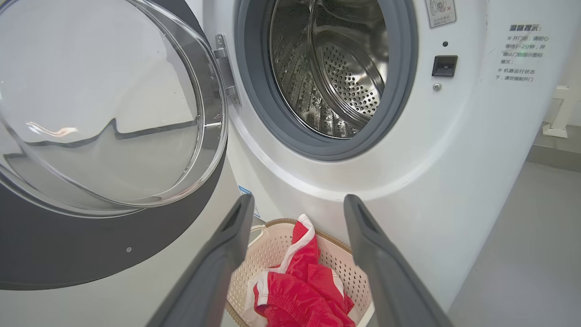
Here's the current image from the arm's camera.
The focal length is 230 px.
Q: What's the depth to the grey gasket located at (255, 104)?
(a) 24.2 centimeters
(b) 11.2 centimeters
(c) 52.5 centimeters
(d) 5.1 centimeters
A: (c) 52.5 centimeters
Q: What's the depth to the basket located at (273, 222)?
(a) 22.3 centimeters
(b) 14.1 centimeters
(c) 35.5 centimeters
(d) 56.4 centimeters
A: (d) 56.4 centimeters
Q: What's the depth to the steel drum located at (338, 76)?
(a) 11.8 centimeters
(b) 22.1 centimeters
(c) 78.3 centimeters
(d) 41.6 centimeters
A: (c) 78.3 centimeters
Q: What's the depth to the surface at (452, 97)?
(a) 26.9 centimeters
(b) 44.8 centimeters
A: (a) 26.9 centimeters
